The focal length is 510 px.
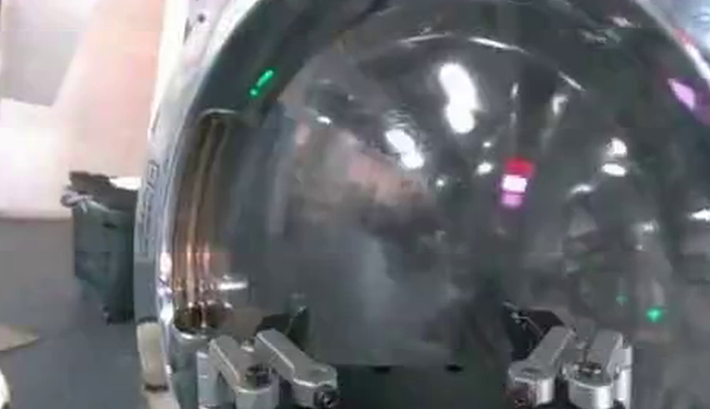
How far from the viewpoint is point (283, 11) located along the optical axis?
39.3cm

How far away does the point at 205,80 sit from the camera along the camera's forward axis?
427 mm

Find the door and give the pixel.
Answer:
(504, 182)

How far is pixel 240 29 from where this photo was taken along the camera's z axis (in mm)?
406

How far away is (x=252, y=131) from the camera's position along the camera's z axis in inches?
17.77

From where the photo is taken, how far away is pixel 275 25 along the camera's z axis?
40.1 cm

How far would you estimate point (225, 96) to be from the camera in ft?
1.431
